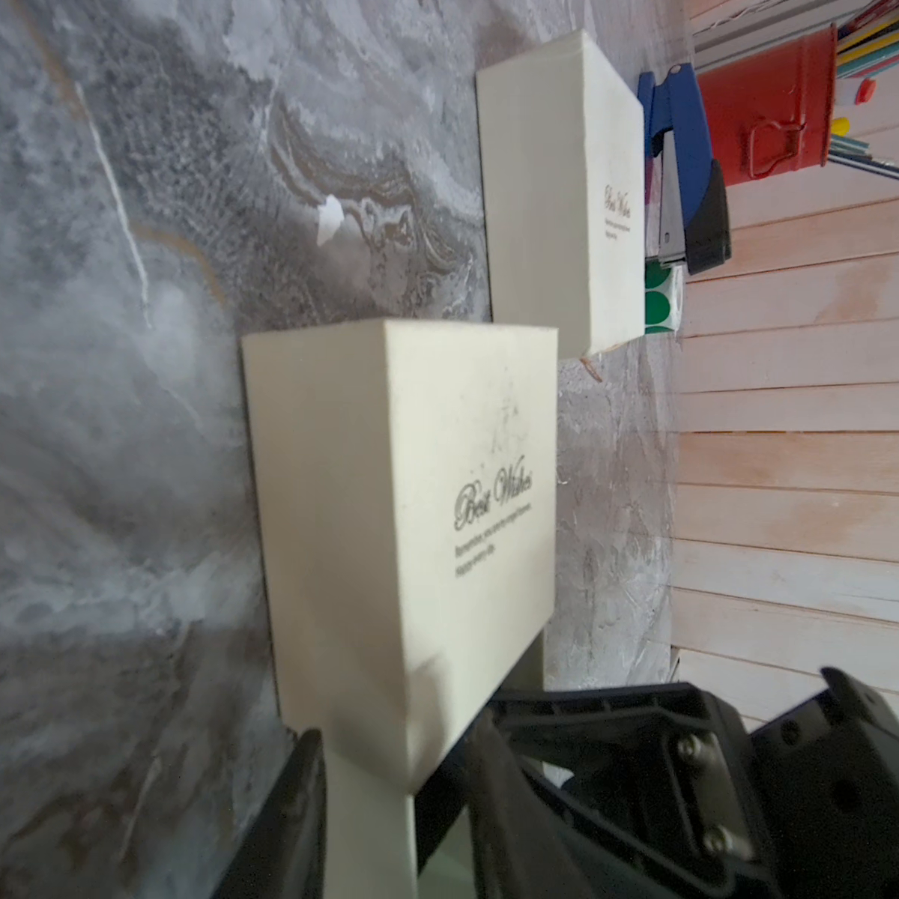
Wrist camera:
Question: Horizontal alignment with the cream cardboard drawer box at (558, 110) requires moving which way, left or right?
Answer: right

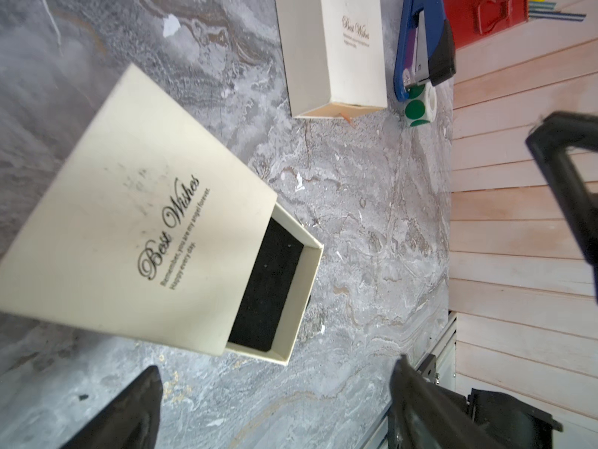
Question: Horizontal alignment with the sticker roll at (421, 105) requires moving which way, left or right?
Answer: right

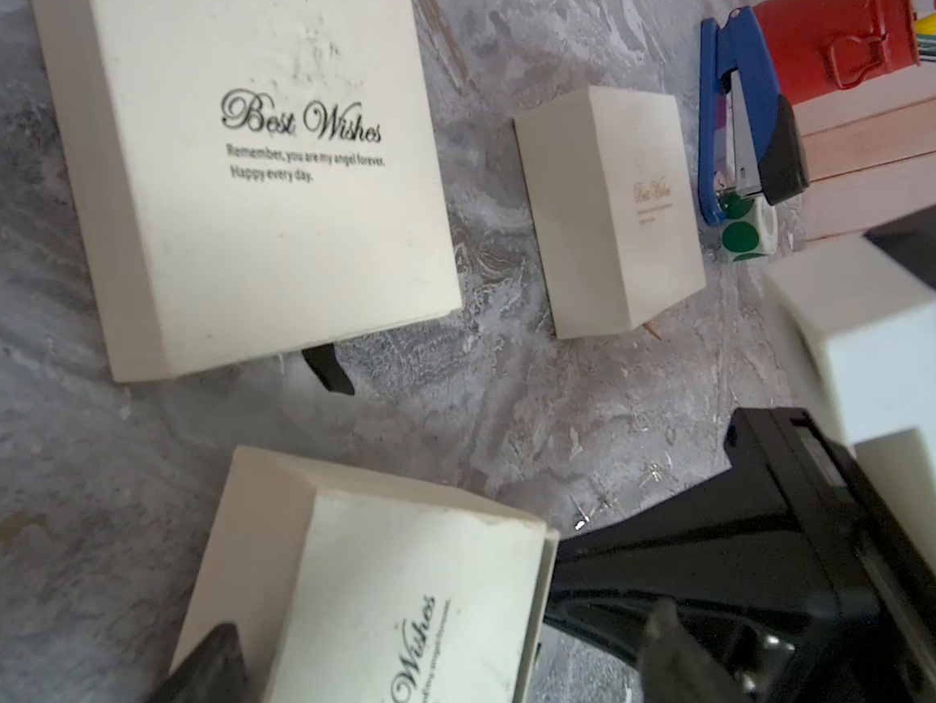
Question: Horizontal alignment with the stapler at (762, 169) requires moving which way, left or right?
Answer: right

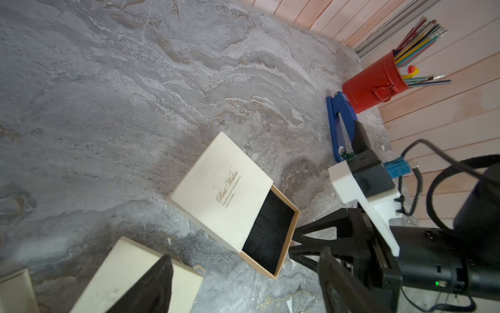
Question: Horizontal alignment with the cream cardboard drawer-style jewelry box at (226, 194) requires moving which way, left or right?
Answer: left

